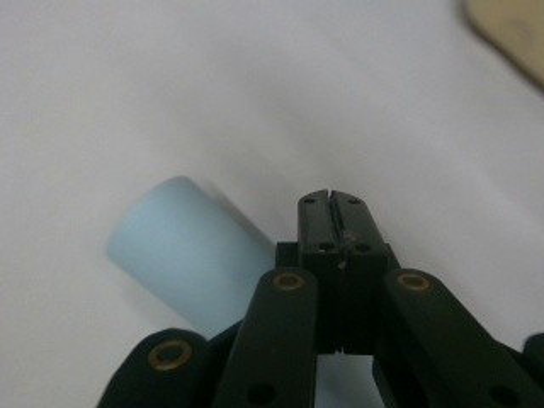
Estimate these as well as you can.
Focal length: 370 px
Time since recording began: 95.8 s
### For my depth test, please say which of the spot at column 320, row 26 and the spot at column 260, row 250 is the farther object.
the spot at column 320, row 26

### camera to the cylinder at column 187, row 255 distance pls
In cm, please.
11.9 cm

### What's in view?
A black gripper, a light blue cylinder and part of a tan object on a white surface.

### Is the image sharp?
No, it's soft and blurry.

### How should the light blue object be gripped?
Close the jaws gently across its rounded sides so it doesn't roll away.

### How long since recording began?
95.8 s

